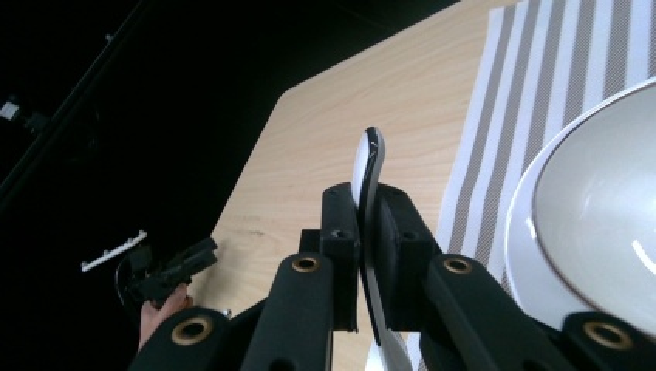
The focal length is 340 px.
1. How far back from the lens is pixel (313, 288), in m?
Roughly 0.062 m from the viewpoint.
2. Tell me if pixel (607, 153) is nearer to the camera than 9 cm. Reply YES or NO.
NO.
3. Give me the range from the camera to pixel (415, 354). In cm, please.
Looks like 24.2 cm.
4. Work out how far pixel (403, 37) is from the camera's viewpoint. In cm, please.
Maybe 48.8 cm.
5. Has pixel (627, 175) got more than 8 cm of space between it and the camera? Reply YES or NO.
YES.
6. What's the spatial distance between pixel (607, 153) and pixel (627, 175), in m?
About 0.014 m, straight-line.
